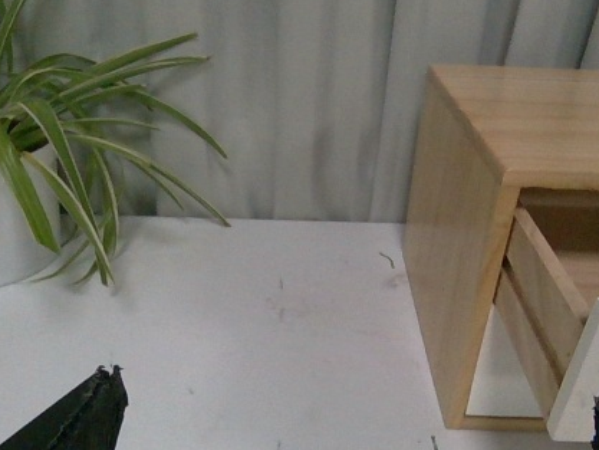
**Question:** Tell me the distance between the camera and the spot at <487, 324>. Measure in centimeters. Digits only.
**Answer:** 37.3

**Question:** Tell me the distance between the camera and the spot at <546, 283>. Measure in centimeters. Digits only.
**Answer:** 28.7

**Question:** Tell me the distance between the camera and the spot at <289, 367>. Measure in centimeters. Digits only.
**Answer:** 48.2

**Question:** Tell me the distance between the camera and the spot at <484, 168>. Measure in centimeters. Digits only.
**Answer:** 35.9

